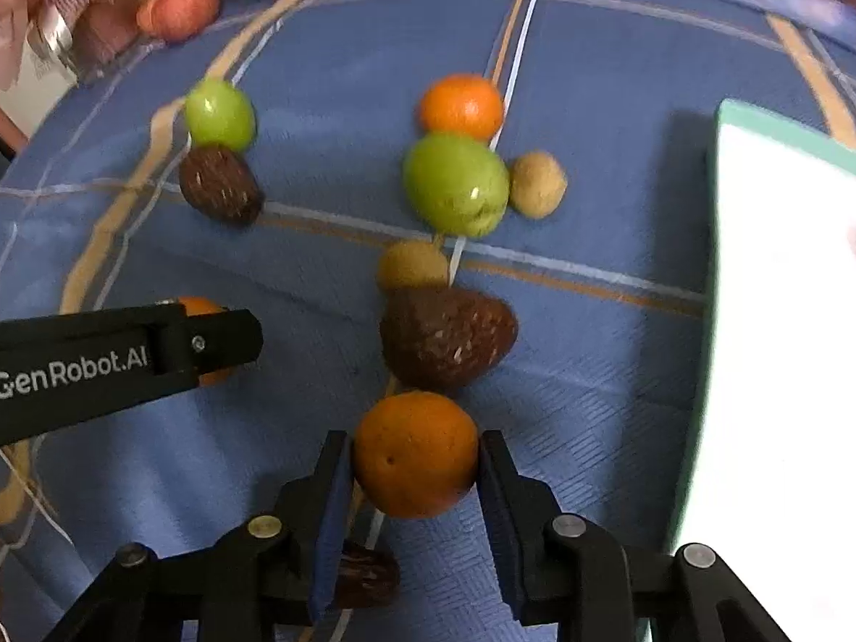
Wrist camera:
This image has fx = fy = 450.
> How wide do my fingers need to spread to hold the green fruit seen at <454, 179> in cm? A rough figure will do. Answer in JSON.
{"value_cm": 4}
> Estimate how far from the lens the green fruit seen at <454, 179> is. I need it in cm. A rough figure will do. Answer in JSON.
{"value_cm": 15}
